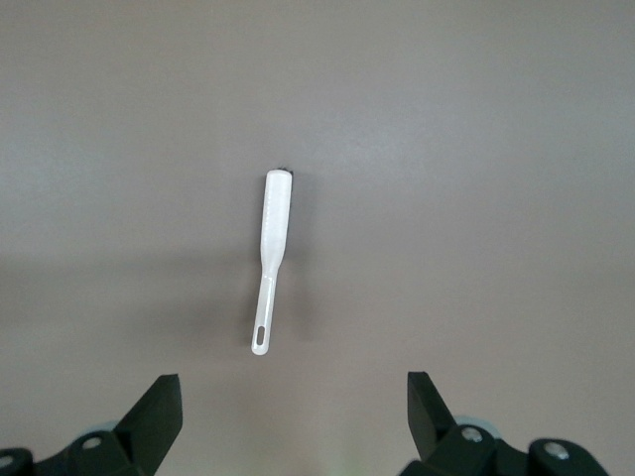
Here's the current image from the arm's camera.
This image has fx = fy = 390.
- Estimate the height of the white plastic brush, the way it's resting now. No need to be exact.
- 7 cm
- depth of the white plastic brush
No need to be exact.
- 57 cm
